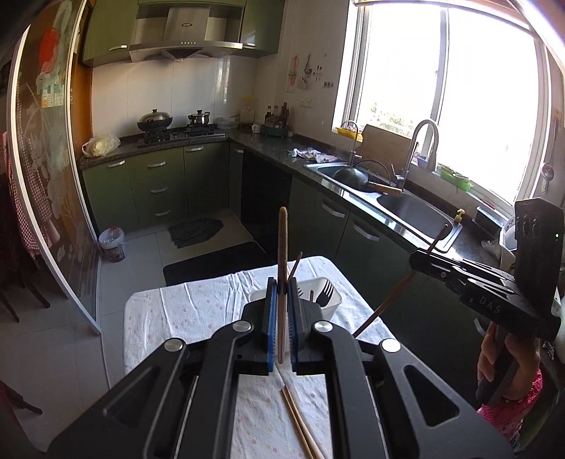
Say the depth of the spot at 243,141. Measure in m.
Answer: Depth: 1.551 metres.
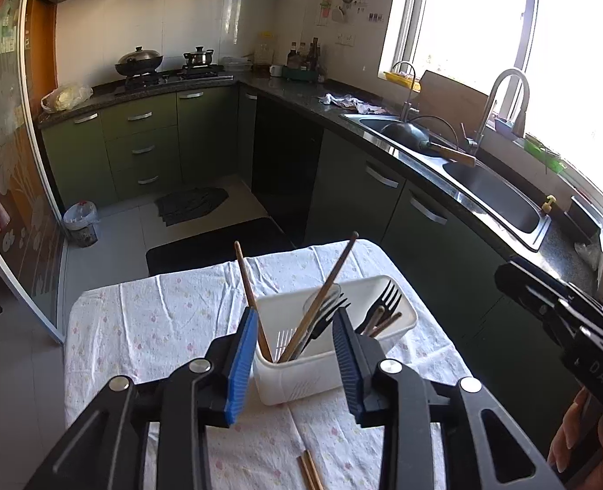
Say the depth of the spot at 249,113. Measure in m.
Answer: Depth: 1.439 metres.
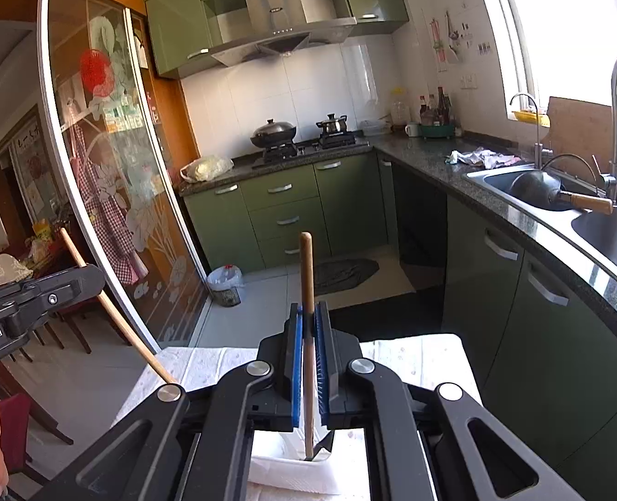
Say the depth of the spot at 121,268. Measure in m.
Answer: Depth: 1.063 metres.
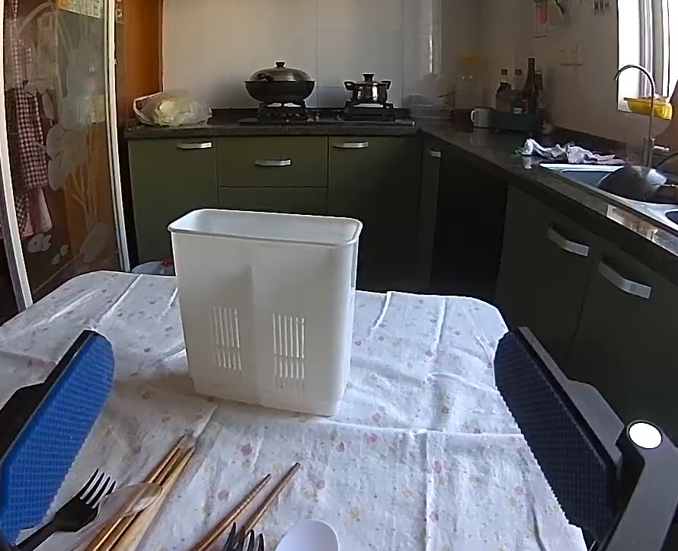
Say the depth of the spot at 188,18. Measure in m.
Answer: Depth: 2.102 metres.
